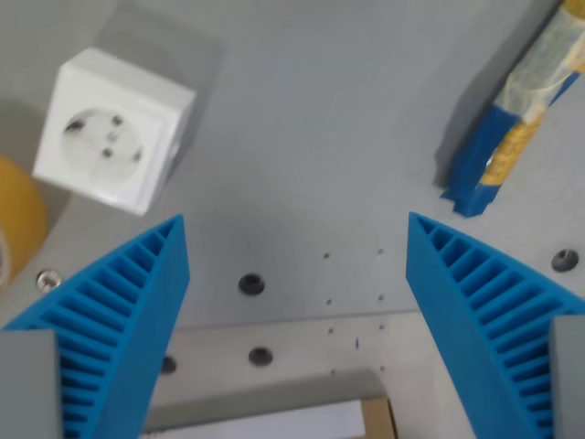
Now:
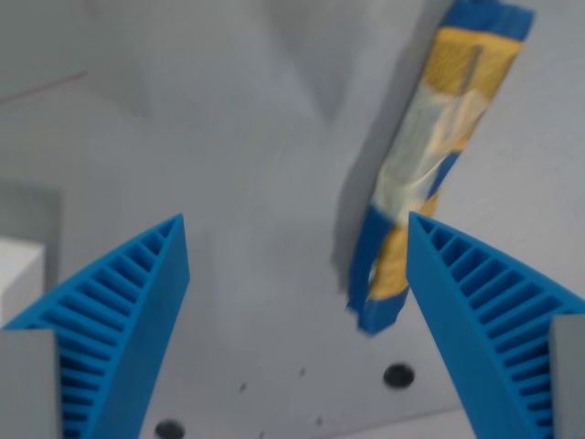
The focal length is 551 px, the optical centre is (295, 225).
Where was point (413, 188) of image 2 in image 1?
[543, 93]
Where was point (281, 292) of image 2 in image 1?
[385, 175]
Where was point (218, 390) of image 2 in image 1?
[304, 255]
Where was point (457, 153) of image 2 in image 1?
[578, 73]
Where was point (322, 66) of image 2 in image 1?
out of view
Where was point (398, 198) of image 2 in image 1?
[526, 100]
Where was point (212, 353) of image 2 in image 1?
[310, 220]
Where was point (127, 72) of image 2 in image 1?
out of view
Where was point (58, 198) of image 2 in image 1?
[224, 51]
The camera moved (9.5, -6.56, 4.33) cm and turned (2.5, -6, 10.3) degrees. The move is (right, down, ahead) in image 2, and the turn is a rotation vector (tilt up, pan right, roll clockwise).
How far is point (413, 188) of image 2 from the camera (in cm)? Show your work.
Same point in image 1: (543, 93)
Lens distortion: small
Without the rotation = (543, 93) rotated by (-2.5, 6, -10.3) degrees = (585, 63)
Shift in x = 585 - 413 = 172 px
Pixels from centre = 585 - 295 = 290 px
Depth = (focal length × move right - pixels from centre × move ahead) / shift = (551 × 9.5 - 290 × 4.33) / 172 = (5234.5 - 1255.7) / 172 = 3978.8 / 172 = 23.1 cm
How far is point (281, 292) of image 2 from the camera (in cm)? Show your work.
Same point in image 1: (385, 175)
Lens distortion: small
Without the rotation = (385, 175) rotated by (-2.5, 6, -10.3) degrees = (436, 177)
Shift in x = 436 - 281 = 155 px
Pixels from centre = 436 - 295 = 141 px
Depth = (focal length × move right - pixels from centre × move ahead) / shift = (551 × 9.5 - 141 × 4.33) / 155 = (5234.5 - 610.53) / 155 = 4623.97 / 155 = 29.8 cm
